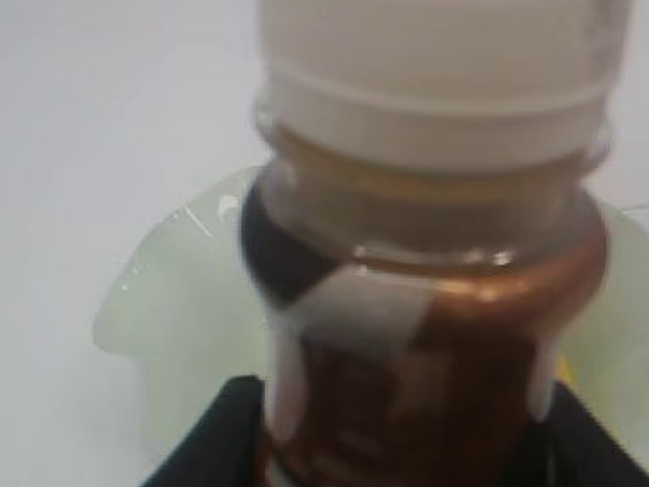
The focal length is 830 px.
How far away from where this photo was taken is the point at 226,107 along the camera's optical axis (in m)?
0.590

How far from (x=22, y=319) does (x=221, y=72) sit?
30.0cm

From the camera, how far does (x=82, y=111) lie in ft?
1.947

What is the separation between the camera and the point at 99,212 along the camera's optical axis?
47.8 cm

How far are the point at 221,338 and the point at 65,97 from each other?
333 mm

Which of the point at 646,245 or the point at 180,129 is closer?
the point at 646,245

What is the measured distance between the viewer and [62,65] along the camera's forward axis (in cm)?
66.8

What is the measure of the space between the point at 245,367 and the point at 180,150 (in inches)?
9.03

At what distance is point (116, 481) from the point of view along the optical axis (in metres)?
0.315

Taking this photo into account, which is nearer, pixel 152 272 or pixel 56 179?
pixel 152 272

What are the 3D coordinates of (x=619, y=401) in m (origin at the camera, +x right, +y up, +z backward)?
(0.099, -0.053, -0.278)

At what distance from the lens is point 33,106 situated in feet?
1.974

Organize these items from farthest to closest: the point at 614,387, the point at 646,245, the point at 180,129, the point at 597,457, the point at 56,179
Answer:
the point at 180,129, the point at 56,179, the point at 646,245, the point at 614,387, the point at 597,457

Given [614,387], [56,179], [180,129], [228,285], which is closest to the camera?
[614,387]

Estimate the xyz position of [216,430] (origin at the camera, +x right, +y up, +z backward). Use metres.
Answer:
(-0.013, -0.022, -0.103)

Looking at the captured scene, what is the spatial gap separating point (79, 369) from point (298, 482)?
302 millimetres

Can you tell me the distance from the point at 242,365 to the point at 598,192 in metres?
0.245

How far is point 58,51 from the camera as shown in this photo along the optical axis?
69.3 centimetres

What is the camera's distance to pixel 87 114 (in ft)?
1.929

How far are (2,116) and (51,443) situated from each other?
0.326m

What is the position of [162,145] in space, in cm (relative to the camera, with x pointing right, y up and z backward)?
(-10.4, 6.4, -54.5)

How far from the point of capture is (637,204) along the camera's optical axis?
0.461 meters

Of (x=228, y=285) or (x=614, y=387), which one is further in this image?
(x=228, y=285)
